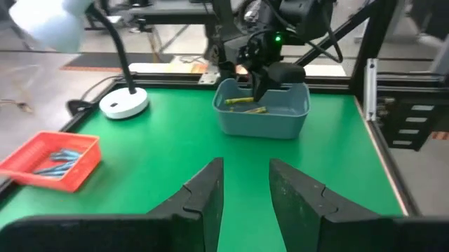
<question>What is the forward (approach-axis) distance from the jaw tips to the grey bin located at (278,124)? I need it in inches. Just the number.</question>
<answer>14</answer>
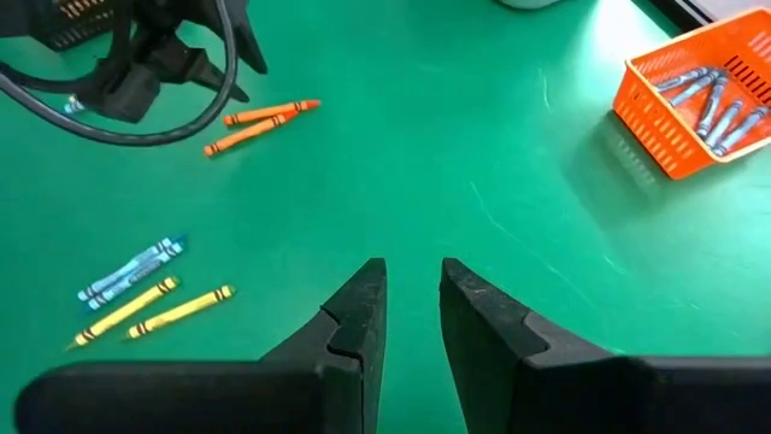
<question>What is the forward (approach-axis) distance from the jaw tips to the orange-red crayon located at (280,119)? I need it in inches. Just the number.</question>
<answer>11</answer>
